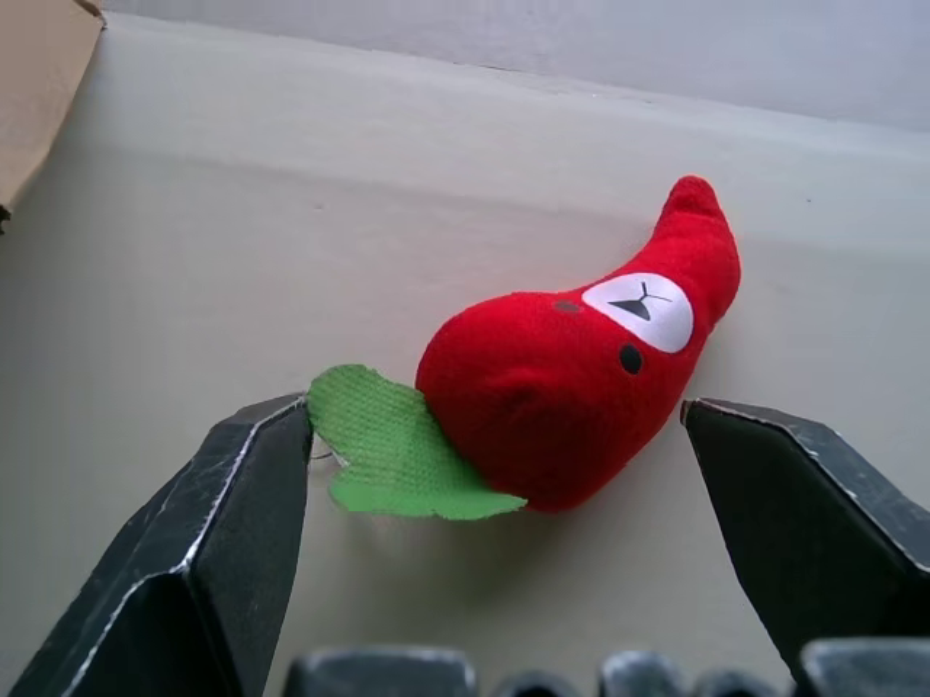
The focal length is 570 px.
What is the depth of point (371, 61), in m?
0.182
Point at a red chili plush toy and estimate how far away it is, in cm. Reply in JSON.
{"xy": [544, 388], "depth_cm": 10.3}
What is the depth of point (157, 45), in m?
0.173
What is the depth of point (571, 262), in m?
0.162
